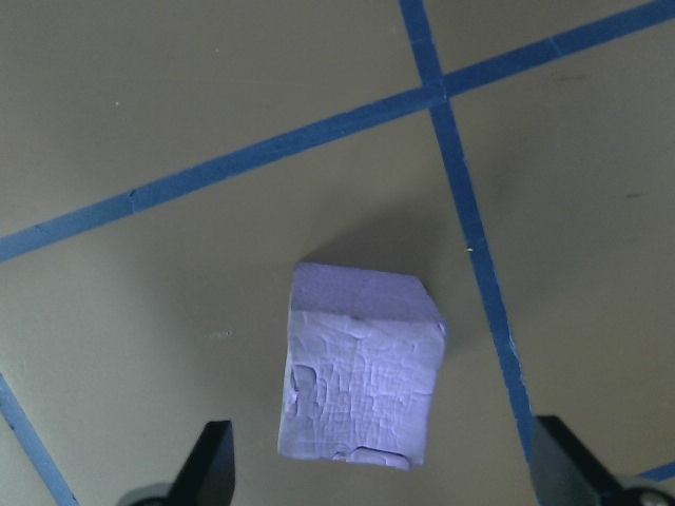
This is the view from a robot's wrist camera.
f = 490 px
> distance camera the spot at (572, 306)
That's 0.246 metres.
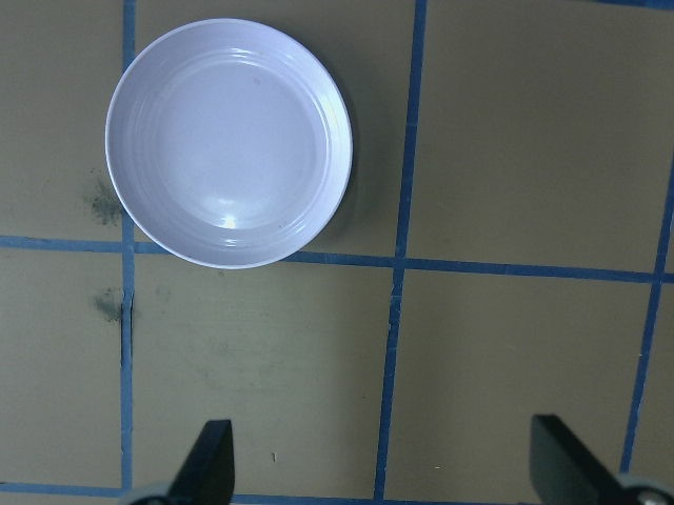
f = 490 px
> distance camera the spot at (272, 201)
That's 0.427 metres.
